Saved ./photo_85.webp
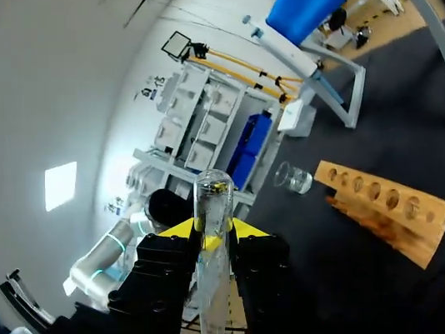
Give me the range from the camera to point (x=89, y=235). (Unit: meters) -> 2.63
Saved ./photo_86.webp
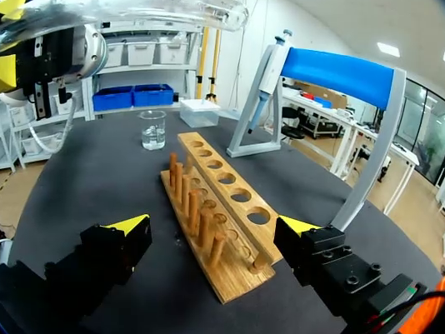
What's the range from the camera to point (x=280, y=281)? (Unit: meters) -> 0.17
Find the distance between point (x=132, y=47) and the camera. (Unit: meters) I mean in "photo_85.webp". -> 1.87
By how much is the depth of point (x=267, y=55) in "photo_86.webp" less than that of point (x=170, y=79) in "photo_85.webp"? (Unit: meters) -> 1.84
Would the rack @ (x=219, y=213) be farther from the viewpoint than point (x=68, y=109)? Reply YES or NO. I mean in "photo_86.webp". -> NO
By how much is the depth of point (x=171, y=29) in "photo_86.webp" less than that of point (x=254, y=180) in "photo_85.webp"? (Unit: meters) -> 0.94
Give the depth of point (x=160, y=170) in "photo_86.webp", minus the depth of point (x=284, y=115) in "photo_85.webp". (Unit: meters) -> -0.25
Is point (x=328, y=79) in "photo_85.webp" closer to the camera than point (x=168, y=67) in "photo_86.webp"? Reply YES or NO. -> YES
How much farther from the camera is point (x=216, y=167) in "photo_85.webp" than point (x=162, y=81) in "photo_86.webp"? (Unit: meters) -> 0.44
